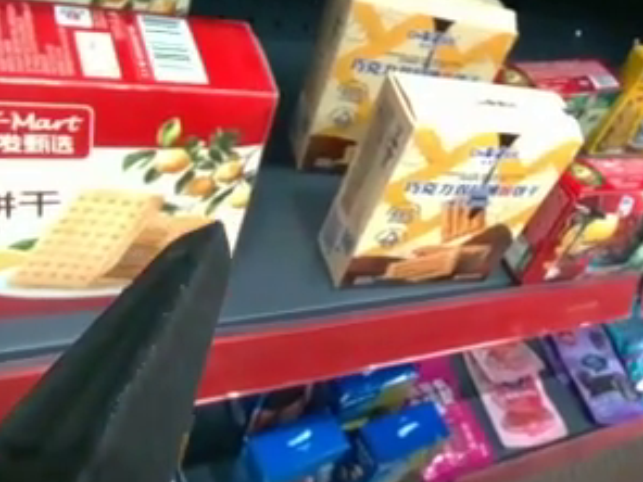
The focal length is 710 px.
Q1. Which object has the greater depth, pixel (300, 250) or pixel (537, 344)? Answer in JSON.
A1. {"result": "pixel (537, 344)"}

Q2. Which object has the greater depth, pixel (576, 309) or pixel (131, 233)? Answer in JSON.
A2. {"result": "pixel (576, 309)"}

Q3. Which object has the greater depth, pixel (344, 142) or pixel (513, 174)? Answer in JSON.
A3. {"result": "pixel (344, 142)"}

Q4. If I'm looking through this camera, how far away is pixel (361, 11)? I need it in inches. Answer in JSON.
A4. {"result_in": 17.7}

